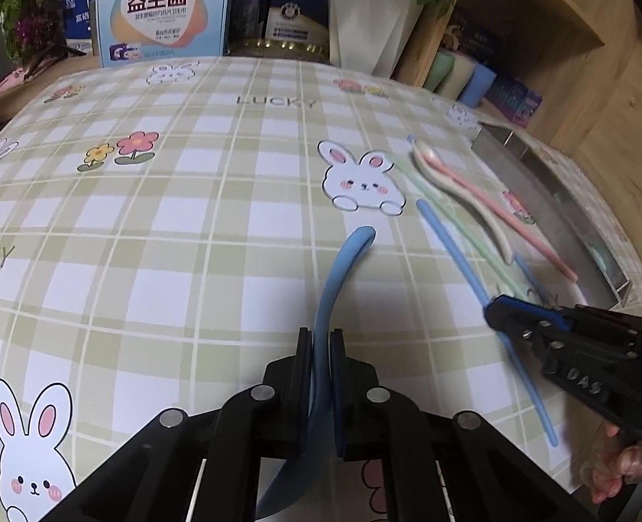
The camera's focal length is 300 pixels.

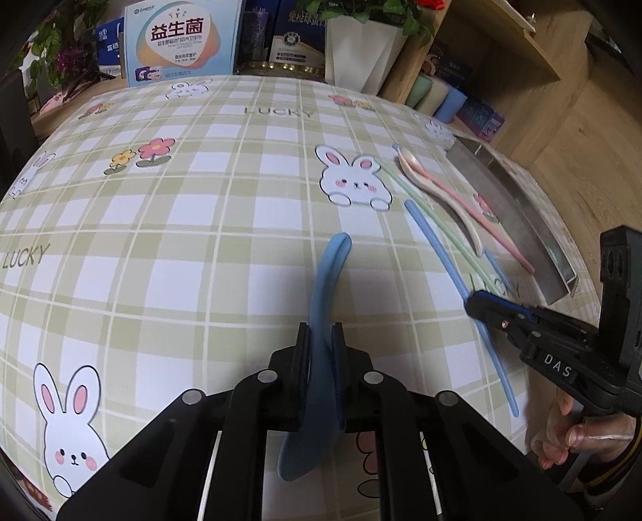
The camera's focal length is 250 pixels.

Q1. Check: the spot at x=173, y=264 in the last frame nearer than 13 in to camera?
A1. yes

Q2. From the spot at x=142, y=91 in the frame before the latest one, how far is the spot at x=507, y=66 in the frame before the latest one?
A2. Straight line: 37.0 in.

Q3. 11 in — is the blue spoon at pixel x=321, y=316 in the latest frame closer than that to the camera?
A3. yes

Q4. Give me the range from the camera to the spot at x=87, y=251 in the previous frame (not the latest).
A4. About 5.9 in.

